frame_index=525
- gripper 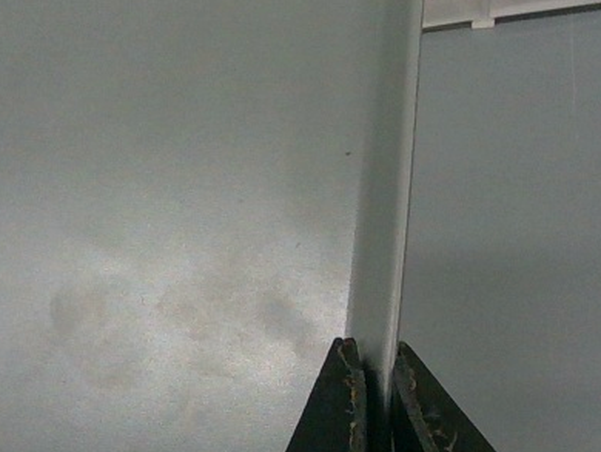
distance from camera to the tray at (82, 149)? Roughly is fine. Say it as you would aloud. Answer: Thirteen centimetres.
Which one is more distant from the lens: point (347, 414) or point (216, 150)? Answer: Point (216, 150).
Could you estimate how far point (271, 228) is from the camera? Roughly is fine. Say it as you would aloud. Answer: Twelve centimetres.
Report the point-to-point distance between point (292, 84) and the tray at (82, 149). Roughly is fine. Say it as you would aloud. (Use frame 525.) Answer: Five centimetres.
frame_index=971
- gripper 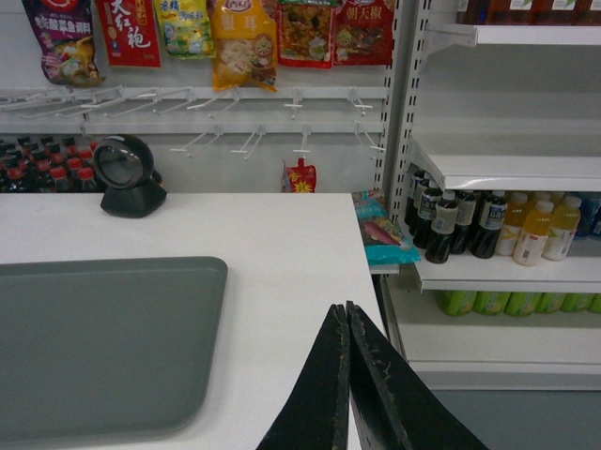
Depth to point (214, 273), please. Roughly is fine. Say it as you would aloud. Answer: Fifty-one centimetres.
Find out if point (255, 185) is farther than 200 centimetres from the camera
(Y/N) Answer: N.
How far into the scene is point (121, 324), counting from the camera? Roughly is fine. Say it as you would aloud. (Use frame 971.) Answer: Forty-three centimetres.
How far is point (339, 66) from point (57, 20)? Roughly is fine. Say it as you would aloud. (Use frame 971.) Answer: Seventy-one centimetres.
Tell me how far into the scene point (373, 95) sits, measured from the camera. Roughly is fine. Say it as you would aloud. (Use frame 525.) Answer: Twelve centimetres.
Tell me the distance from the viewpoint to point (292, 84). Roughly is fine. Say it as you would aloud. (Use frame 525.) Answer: Twelve centimetres.
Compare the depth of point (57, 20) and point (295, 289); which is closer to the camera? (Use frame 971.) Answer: Point (295, 289).
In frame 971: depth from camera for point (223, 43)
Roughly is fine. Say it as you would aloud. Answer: Ninety-five centimetres.
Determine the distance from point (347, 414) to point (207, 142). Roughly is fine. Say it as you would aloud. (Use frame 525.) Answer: Seven centimetres.
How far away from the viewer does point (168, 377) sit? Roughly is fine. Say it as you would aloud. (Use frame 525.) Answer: Eleven centimetres.
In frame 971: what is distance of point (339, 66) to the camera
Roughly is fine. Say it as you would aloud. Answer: One hundred centimetres.
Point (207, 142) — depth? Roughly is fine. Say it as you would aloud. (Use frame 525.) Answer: Twelve centimetres.
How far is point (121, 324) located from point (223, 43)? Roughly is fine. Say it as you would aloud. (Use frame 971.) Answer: Seventy-eight centimetres.
